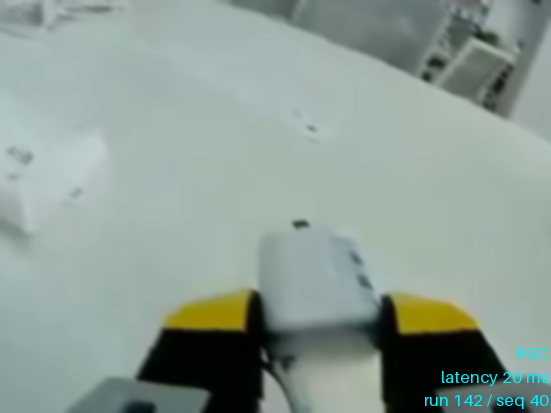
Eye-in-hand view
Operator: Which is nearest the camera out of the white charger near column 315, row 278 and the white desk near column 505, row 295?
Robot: the white charger
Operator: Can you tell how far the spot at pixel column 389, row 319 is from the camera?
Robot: 0.097 meters
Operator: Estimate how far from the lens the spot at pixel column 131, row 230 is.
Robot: 0.213 meters
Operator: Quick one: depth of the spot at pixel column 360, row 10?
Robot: 0.960 meters
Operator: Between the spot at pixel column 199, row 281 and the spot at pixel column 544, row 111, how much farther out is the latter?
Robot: 1.533 meters
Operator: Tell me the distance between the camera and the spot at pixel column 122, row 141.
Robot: 0.279 meters
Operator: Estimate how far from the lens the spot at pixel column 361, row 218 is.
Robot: 0.294 meters
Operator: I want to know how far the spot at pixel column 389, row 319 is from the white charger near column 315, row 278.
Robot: 0.029 meters
